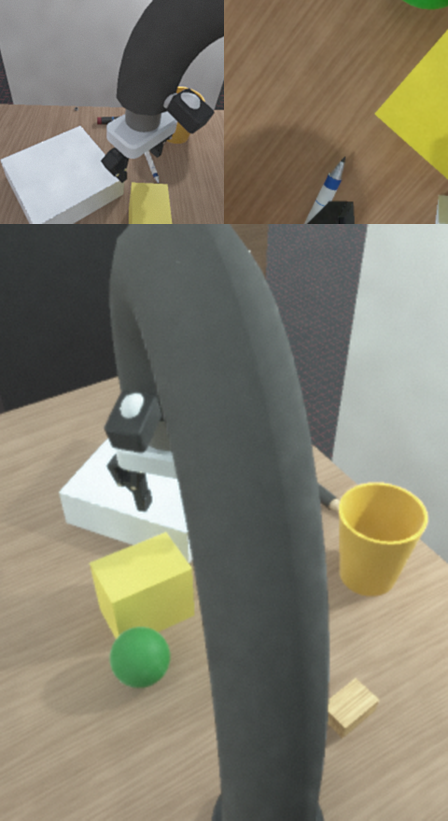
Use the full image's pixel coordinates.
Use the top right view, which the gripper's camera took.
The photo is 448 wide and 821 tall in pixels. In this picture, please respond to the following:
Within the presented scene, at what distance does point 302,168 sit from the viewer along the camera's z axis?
10.56 inches

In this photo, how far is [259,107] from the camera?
27.1 cm

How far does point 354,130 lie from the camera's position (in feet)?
0.837

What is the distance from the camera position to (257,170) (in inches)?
10.91

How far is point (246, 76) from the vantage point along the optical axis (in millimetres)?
271

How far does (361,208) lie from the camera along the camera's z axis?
0.260 m
